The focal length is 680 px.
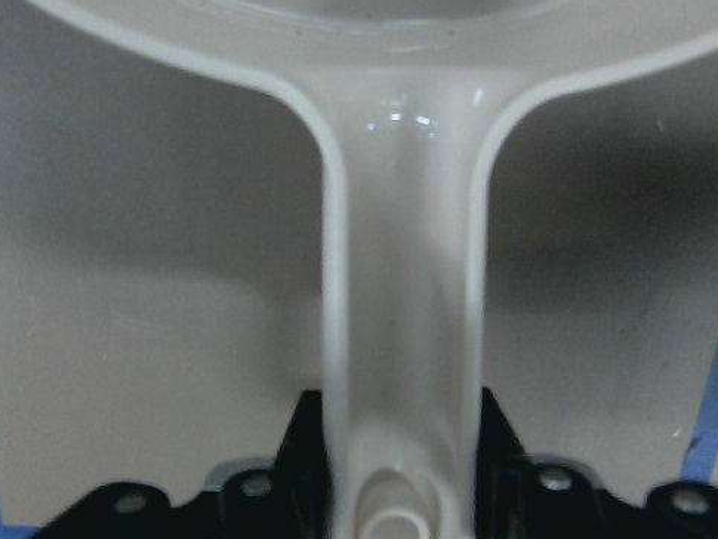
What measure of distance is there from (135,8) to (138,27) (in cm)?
1.5

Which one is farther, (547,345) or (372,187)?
(547,345)

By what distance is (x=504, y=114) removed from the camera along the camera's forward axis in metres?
0.14

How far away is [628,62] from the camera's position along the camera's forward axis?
0.473 ft

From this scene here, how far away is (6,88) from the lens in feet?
0.62

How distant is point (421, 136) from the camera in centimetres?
15.0

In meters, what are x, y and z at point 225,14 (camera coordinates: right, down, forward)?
(-0.033, -0.063, 0.170)

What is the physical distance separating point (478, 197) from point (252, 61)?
5.5 centimetres

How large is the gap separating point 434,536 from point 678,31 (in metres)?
0.12

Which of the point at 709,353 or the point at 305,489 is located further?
the point at 709,353

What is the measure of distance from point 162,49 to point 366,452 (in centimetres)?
9.6

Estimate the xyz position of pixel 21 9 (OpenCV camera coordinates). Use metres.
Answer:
(-0.091, -0.070, 0.183)

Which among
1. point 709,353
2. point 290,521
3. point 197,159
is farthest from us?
point 709,353

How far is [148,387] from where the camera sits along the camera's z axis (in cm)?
21.3

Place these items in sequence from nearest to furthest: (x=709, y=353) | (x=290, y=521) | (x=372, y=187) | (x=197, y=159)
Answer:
(x=290, y=521), (x=372, y=187), (x=197, y=159), (x=709, y=353)

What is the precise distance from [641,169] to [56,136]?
0.17 meters

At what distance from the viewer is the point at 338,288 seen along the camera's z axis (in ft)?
0.47

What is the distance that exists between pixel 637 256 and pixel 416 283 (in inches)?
3.44

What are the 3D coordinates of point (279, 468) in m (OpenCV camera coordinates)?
(-0.013, 0.032, 0.110)

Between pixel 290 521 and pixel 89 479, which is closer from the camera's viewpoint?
pixel 290 521

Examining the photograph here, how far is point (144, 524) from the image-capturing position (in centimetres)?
9.7

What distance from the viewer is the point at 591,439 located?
0.728 feet

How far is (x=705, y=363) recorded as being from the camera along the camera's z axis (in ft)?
0.71
